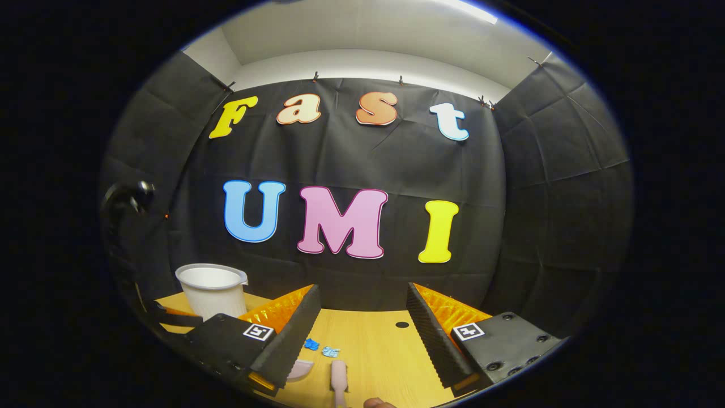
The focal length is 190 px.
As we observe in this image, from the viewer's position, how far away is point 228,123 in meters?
0.67

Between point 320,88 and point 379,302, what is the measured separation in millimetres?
1291

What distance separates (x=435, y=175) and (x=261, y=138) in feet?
2.76

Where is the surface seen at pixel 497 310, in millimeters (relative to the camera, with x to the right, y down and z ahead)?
(706, 613, 608)

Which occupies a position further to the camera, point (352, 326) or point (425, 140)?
point (425, 140)

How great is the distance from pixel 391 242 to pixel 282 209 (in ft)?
1.53

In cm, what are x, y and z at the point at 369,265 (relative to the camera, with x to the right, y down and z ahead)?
(2.4, 26.0, 69.8)

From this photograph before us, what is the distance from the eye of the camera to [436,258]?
72.2 cm

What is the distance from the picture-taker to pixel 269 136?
71.6cm

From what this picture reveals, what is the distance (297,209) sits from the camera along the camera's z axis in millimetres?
696

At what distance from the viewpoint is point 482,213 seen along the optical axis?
2.510ft

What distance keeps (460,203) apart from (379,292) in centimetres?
58.1

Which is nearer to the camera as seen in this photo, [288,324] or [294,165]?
[288,324]

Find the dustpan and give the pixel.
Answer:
(300, 368)

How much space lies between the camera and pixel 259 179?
68.6cm

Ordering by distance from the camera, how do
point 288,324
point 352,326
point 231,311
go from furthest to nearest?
1. point 352,326
2. point 231,311
3. point 288,324

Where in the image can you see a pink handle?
(338, 379)

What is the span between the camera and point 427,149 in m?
0.79

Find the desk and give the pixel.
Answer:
(385, 351)

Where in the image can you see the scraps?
[311, 343]

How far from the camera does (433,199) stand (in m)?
0.75
